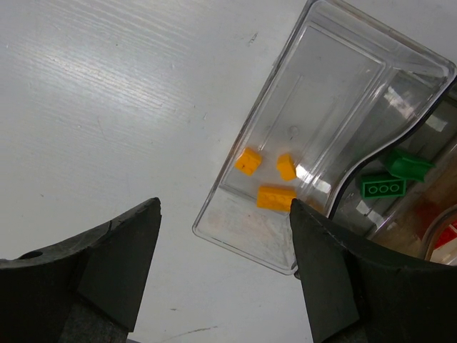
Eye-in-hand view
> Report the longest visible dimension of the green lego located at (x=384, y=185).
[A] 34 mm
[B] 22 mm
[A]
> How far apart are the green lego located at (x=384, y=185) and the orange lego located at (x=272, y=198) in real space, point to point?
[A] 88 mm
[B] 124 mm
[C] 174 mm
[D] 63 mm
[A]
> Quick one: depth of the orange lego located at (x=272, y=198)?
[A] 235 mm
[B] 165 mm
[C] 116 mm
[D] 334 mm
[A]
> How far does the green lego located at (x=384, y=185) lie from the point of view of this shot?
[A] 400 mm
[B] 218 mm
[B]
